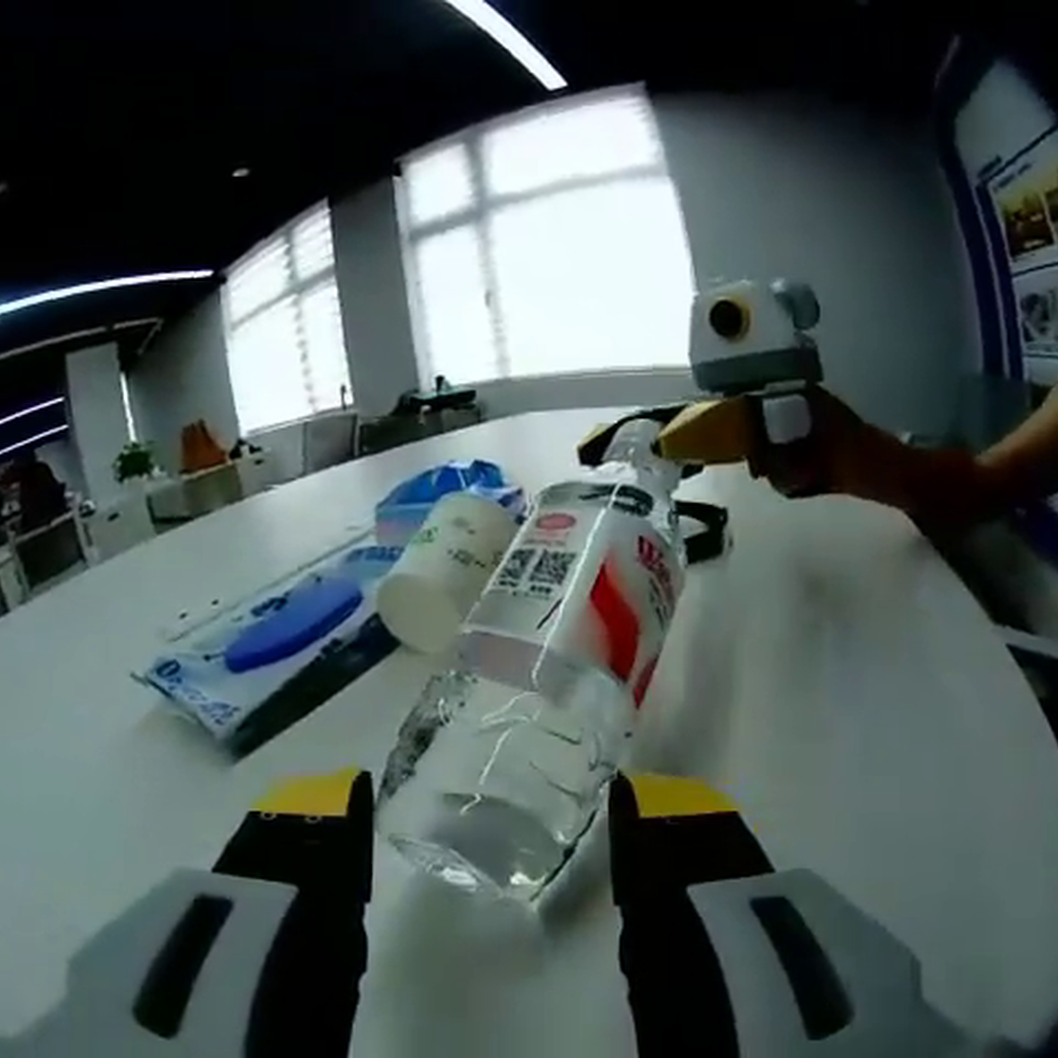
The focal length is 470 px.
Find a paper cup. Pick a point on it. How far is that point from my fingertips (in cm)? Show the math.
Where the fingertips would meet: pixel (494, 738), depth ≈ 12.4 cm
Paper cup: pixel (439, 574), depth ≈ 24.4 cm
Ahead = object depth − fingertip depth = 24.4 − 12.4 = 12.0 cm
Right of the fingertips ≈ -3.1 cm
Down from the fingertips ≈ -4.2 cm
Distance = √(ahead² + right² + down²) = √(12.0² + (-3.1)² + (-4.2)²) = 13.1 cm
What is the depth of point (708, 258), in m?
1.771
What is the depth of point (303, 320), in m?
3.129
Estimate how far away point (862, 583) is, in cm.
25.5
